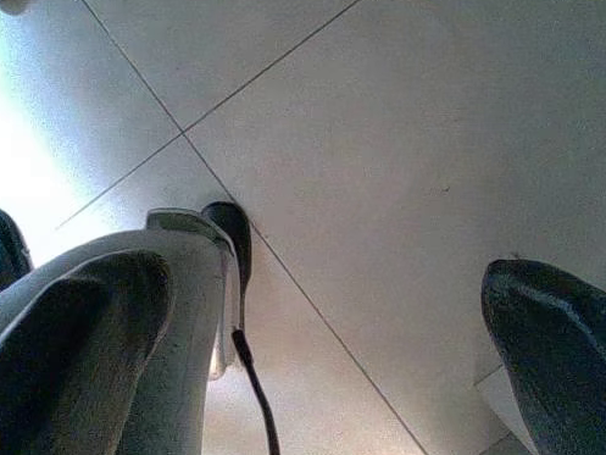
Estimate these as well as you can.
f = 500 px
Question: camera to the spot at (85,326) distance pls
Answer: 7.0cm

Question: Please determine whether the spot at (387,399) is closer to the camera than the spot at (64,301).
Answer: no

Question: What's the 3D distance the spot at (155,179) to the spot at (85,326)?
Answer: 56.1cm

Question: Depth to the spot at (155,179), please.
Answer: 60.6cm

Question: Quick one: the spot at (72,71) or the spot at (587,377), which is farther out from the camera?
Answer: the spot at (72,71)

